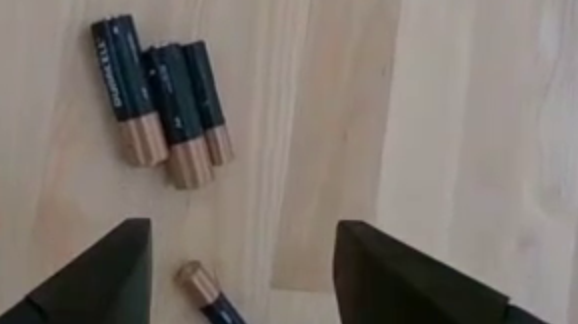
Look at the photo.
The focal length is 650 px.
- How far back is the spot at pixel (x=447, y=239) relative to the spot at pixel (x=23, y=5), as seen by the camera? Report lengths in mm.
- The spot at pixel (x=447, y=239) is farther by 117mm.
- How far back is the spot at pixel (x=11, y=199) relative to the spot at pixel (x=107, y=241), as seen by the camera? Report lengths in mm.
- The spot at pixel (x=11, y=199) is farther by 96mm.
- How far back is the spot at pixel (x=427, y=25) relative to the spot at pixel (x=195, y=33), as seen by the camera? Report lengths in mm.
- The spot at pixel (x=427, y=25) is farther by 69mm.
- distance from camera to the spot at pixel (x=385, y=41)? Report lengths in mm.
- About 280mm from the camera.
